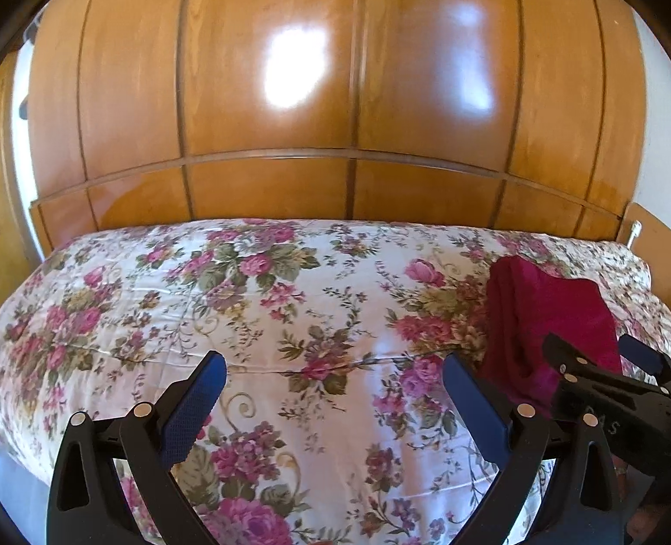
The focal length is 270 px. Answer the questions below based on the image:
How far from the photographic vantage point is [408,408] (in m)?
0.216

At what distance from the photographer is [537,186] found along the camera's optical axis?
55.3 centimetres

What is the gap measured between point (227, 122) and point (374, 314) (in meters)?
0.499

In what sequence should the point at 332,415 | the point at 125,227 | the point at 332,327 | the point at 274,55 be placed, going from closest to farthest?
1. the point at 332,415
2. the point at 332,327
3. the point at 274,55
4. the point at 125,227

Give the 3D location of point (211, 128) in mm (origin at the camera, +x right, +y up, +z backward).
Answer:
(-273, 323, -486)

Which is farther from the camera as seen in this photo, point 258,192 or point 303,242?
point 258,192

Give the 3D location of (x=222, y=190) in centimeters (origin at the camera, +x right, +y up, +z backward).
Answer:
(-26.7, 19.7, -57.5)

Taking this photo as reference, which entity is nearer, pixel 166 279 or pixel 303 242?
pixel 166 279

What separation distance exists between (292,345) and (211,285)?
0.170 m

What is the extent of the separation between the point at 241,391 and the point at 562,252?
761mm

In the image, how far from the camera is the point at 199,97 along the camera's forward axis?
439 mm

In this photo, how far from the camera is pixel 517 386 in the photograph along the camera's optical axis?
175 millimetres

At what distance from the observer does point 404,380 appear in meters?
0.242

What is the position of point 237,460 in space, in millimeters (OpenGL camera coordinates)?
(-81, -154, -169)

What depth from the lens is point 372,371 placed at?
253mm

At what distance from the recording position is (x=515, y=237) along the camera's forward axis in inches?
21.05

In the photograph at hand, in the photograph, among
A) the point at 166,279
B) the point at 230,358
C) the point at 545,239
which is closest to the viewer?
the point at 230,358

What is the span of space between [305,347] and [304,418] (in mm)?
85

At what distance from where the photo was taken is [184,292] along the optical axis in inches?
13.75

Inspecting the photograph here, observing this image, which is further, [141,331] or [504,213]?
[504,213]

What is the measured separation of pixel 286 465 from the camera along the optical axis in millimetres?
170

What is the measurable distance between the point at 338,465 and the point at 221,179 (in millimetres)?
600

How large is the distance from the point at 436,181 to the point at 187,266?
54.8 centimetres
